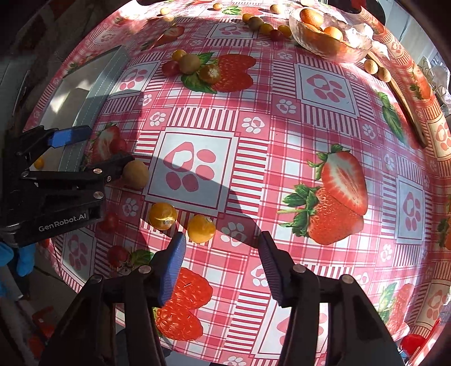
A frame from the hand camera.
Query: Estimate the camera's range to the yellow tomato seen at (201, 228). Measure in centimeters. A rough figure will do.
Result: The yellow tomato seen at (201, 228) sits about 12 cm away.
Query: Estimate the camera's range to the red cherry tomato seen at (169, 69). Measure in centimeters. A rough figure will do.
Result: The red cherry tomato seen at (169, 69) sits about 16 cm away.
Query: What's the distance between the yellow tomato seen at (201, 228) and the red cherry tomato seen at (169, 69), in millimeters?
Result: About 180 mm apart.
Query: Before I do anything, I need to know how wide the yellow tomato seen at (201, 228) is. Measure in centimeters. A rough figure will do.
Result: About 2 cm.
